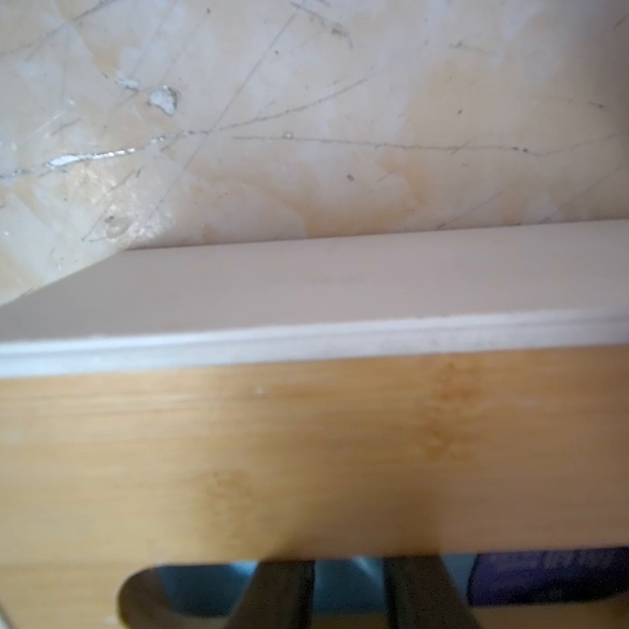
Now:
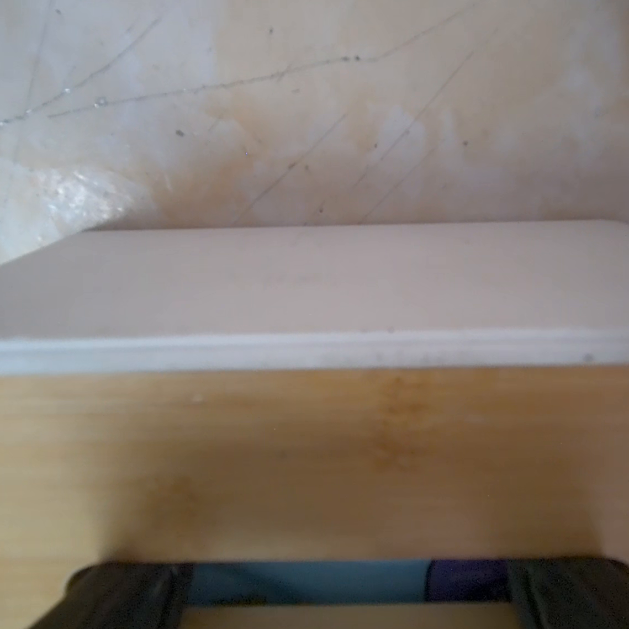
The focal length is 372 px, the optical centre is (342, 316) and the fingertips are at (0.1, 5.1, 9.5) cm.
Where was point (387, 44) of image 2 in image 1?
[553, 145]
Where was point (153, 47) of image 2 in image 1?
[351, 101]
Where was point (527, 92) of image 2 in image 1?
out of view
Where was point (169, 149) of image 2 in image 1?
[335, 189]
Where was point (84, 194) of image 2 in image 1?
[240, 210]
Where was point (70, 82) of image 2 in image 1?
[265, 113]
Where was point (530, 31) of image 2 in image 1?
out of view
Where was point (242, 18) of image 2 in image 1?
[438, 96]
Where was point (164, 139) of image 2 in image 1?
[334, 179]
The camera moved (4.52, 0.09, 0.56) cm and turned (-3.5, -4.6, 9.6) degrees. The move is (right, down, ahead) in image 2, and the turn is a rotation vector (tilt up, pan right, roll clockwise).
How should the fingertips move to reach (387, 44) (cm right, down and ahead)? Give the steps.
In image 1: (553, 145)
Lens distortion: small
Without the rotation = (553, 145) rotated by (3.5, 4.6, -9.6) degrees = (566, 69)
Parallax in x = 566 - 387 = 179 px
Pixels from centre = 566 - 342 = 224 px
Depth = (focal length * move right - pixels from centre * move ahead) / parallax = (372 * 4.52 - 224 * 0.56) / 179 = (1681.44 - 125.44) / 179 = 1556 / 179 = 8.7 cm
Right of the camera ~ 1.0 cm
Down from the camera ~ -6.0 cm
Offset = (right, down, depth) - fingertips = (1.0, -6.0, 8.7) - (0.1, 5.1, 9.5) = (0.9, -11.1, -0.8) cm
Between the fingers? no
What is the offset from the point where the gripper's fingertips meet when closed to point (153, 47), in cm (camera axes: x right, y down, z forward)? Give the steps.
In image 1: (351, 101)
Lens distortion: small
Without the rotation = (351, 101) rotated by (3.5, 4.6, -9.6) degrees = (342, 68)
Parallax in x = 342 - 153 = 189 px
Pixels from centre = 342 - 342 = 0 px
Depth = (focal length * move right - pixels from centre * move ahead) / parallax = (372 * 4.52 - 0 * 0.56) / 189 = (1681.44 - 0) / 189 = 1681.44 / 189 = 8.9 cm
Right of the camera ~ -4.5 cm
Down from the camera ~ -6.0 cm
Offset = (right, down, depth) - fingertips = (-4.5, -6.0, 8.9) - (0.1, 5.1, 9.5) = (-4.6, -11.1, -0.6) cm
Between the fingers? no
